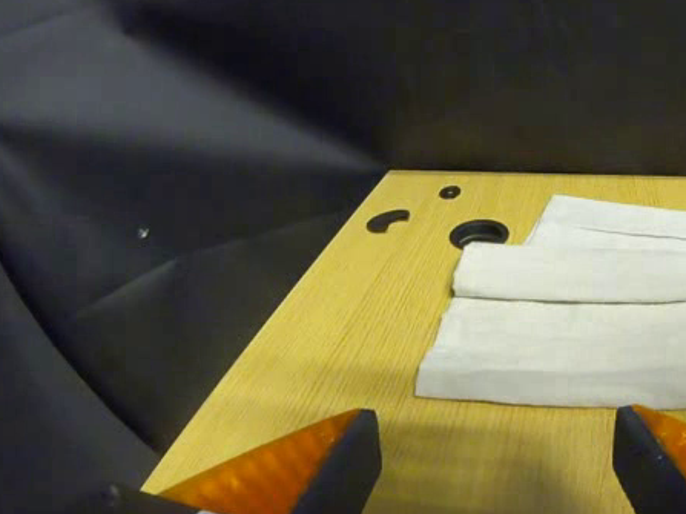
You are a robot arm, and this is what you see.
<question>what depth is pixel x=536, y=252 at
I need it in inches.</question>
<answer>Close to 14.4 inches.</answer>
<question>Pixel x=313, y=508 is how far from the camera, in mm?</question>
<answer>Estimated at 104 millimeters.</answer>
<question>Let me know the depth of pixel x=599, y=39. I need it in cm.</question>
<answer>Depth: 32.7 centimeters.</answer>
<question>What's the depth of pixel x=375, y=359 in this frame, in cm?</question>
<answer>I'd say 32.4 centimeters.</answer>
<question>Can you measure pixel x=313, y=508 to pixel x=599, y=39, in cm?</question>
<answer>That's roughly 41.4 centimeters.</answer>
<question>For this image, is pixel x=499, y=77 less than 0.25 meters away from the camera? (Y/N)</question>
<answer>N</answer>
